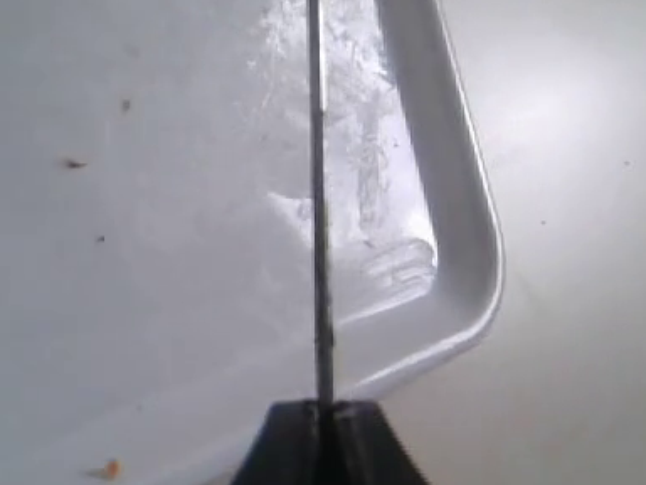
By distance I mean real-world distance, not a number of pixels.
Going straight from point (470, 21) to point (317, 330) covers 131 mm.
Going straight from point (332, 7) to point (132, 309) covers 106 mm.
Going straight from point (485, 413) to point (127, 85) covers 143 mm.
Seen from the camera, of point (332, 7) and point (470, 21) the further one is point (470, 21).
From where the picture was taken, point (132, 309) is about 169 mm away.
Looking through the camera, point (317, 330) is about 203 mm away.
